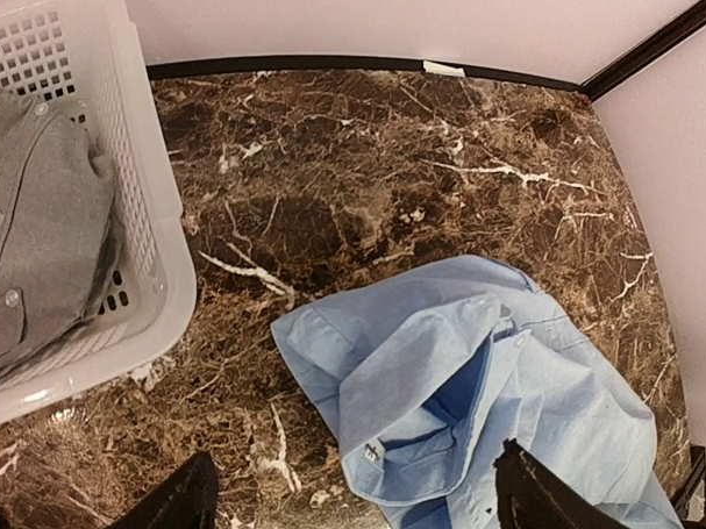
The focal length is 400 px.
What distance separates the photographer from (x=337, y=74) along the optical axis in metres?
0.374

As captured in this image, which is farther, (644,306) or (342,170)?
(644,306)

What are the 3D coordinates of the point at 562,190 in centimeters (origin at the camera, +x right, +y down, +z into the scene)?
(27.1, -9.6, 46.3)

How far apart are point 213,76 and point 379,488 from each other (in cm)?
37.2

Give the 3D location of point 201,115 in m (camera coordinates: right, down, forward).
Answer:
(-0.129, -0.127, 0.309)

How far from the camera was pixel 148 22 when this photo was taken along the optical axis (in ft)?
0.871

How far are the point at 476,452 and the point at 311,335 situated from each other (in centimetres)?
14.7

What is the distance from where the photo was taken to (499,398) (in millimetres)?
273

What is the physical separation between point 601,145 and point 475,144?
11.92 inches

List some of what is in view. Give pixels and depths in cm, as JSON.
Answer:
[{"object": "grey shirt", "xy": [38, 237], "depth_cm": 20.9}]

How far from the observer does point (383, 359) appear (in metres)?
0.230

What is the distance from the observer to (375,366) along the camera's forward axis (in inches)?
9.11

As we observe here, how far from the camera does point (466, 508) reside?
0.772 ft

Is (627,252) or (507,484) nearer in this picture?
(507,484)

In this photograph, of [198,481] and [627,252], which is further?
[627,252]

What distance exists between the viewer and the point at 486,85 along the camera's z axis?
1.520ft

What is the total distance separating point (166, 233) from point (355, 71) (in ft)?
0.958

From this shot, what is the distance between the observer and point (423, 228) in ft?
1.189
